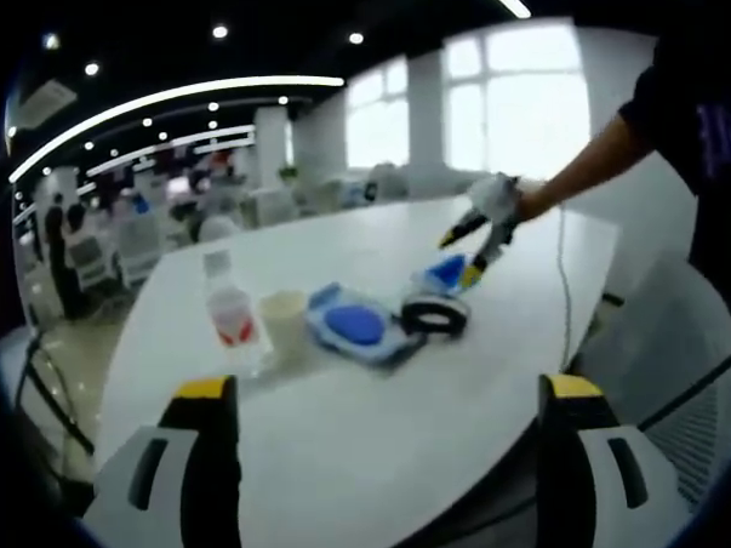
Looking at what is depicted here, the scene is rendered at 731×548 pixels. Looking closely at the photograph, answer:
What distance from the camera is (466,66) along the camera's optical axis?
1.978 metres

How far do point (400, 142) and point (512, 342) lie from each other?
11.428 ft

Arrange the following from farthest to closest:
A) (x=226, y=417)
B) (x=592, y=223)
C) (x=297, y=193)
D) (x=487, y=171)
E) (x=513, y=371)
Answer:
(x=297, y=193), (x=487, y=171), (x=592, y=223), (x=513, y=371), (x=226, y=417)

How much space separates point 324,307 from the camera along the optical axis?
1.462 ft

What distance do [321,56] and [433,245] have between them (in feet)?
14.033

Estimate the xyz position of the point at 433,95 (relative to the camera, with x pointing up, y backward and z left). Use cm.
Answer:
(217.1, -249.7, -78.2)

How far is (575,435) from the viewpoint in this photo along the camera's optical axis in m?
0.049

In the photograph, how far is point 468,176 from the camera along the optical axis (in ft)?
8.306

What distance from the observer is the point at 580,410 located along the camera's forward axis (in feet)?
0.185

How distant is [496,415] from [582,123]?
2443 mm

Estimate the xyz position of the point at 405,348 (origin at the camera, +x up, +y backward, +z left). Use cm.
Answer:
(-10.7, -35.5, -5.6)

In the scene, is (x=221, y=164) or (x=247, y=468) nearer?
(x=247, y=468)

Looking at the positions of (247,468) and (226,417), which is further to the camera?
(247,468)

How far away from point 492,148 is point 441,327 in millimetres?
2560

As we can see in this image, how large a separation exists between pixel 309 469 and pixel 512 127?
277.2cm

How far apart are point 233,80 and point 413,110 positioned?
2757 mm

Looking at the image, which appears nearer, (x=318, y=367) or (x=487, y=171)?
(x=318, y=367)

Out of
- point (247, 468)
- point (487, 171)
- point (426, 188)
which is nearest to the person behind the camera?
point (247, 468)

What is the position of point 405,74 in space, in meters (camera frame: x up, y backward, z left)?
(2.700, -2.691, -0.485)

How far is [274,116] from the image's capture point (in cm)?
454.8

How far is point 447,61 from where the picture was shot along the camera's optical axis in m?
2.120

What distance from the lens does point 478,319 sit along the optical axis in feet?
1.319

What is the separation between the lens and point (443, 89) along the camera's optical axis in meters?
2.355
